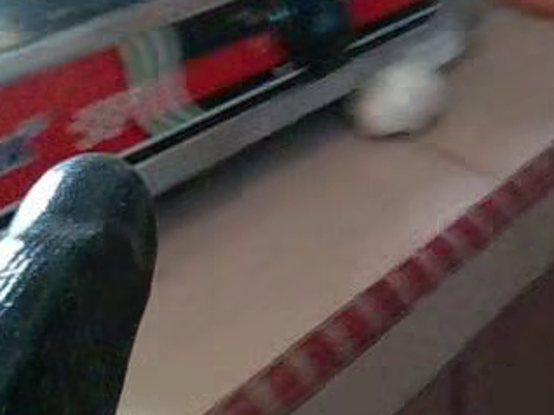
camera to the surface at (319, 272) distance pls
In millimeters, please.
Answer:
304 millimeters
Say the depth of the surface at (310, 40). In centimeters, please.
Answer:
34.7 centimeters
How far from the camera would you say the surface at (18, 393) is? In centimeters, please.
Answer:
6.3 centimeters
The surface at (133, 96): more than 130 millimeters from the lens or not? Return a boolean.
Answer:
true
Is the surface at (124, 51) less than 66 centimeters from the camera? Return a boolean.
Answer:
true
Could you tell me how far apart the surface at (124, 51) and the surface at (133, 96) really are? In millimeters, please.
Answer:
20 millimeters
